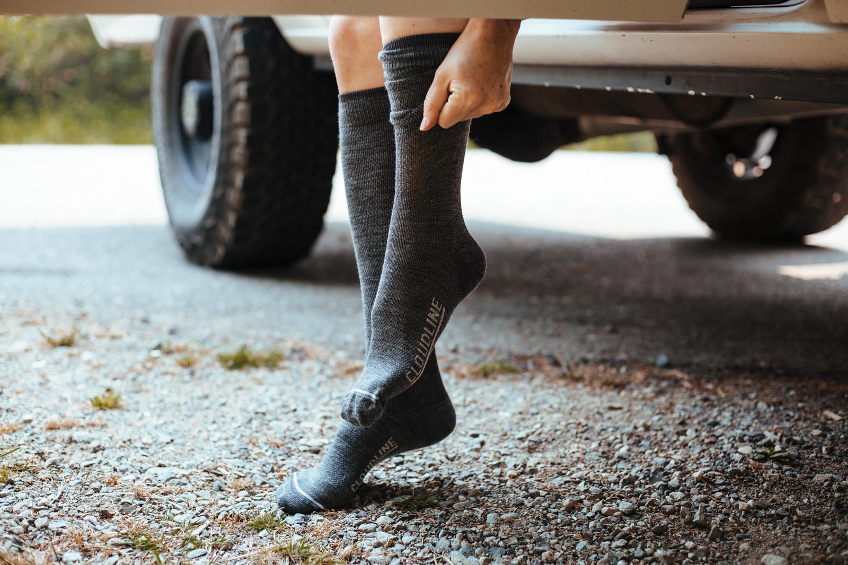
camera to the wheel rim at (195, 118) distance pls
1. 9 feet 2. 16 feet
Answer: 1. 9 feet
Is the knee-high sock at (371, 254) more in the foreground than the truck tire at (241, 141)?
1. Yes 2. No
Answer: 1. Yes
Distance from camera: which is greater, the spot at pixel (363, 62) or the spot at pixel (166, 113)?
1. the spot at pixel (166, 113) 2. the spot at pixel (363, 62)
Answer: 1. the spot at pixel (166, 113)
